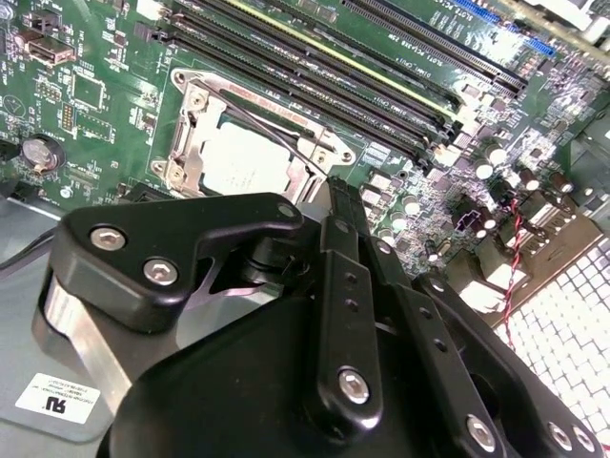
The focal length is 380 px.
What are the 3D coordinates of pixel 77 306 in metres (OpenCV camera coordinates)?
(-0.044, 0.015, 0.072)

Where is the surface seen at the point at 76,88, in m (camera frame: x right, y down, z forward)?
(-0.121, -0.073, 0.198)

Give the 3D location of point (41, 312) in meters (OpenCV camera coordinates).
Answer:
(-0.056, 0.018, 0.080)

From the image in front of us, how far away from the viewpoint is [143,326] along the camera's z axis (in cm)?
7.1

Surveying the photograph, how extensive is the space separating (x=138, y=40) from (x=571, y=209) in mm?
232

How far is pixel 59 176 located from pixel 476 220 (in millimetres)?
249

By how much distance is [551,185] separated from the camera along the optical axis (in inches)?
7.78

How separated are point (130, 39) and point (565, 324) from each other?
9.71 inches

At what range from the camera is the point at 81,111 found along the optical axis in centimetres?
20.5

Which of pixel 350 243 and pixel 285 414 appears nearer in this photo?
pixel 285 414

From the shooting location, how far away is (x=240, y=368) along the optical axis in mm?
66

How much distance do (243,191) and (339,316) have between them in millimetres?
145

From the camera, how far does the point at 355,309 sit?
0.084 metres

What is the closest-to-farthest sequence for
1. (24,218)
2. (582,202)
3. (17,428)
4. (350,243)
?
(350,243)
(17,428)
(582,202)
(24,218)

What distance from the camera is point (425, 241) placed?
228 mm

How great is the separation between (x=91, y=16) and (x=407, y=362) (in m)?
0.202

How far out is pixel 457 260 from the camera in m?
0.228

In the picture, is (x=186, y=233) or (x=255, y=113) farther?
(x=255, y=113)

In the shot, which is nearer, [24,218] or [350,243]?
[350,243]

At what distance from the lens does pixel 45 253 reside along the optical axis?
22.2 centimetres

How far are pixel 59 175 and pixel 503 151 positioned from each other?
254mm

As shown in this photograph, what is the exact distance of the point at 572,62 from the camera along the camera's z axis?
6.46 inches

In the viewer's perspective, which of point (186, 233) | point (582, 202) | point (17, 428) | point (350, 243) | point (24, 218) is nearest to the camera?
point (186, 233)
